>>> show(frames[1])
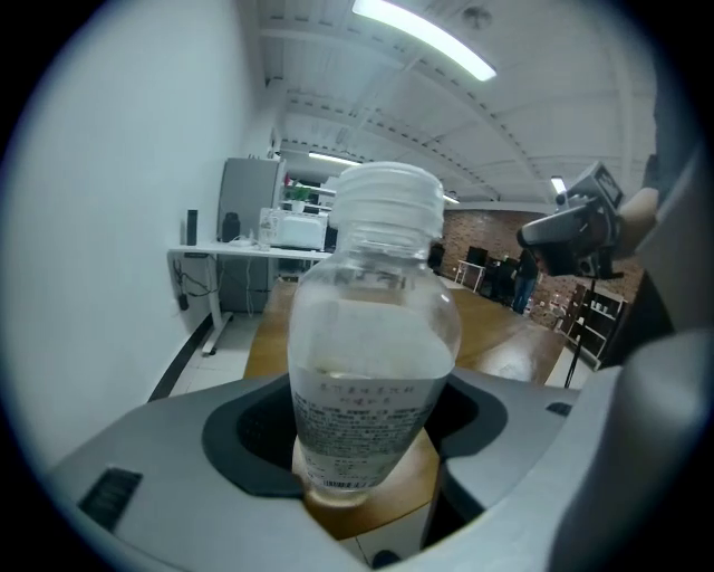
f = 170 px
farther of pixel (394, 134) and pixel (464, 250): pixel (464, 250)
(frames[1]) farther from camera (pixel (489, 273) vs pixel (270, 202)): pixel (489, 273)
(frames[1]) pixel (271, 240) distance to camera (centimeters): 103
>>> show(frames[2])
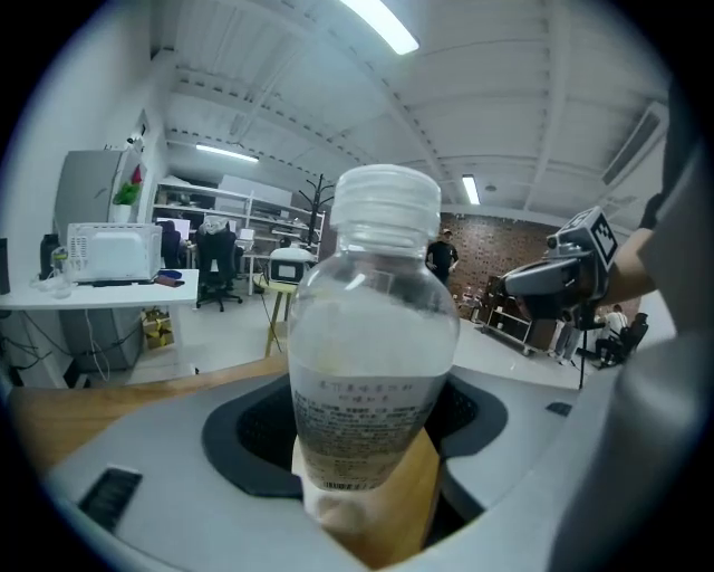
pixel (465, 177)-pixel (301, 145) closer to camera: pixel (465, 177)
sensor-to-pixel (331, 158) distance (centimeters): 301
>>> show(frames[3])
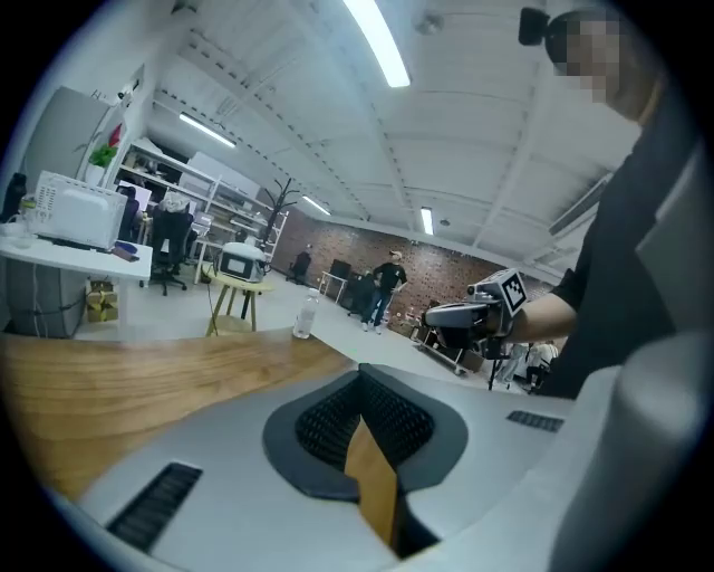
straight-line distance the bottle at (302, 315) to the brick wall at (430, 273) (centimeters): 443
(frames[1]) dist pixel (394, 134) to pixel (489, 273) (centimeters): 410
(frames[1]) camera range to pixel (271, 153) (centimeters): 181
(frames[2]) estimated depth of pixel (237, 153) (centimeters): 213
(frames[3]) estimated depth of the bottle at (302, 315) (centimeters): 58
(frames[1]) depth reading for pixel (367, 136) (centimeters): 271
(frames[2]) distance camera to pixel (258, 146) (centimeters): 256
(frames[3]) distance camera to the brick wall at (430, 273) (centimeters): 442
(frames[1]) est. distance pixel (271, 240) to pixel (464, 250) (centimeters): 539
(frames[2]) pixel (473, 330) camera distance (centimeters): 287
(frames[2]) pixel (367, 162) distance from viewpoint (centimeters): 307
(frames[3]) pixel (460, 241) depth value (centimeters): 422
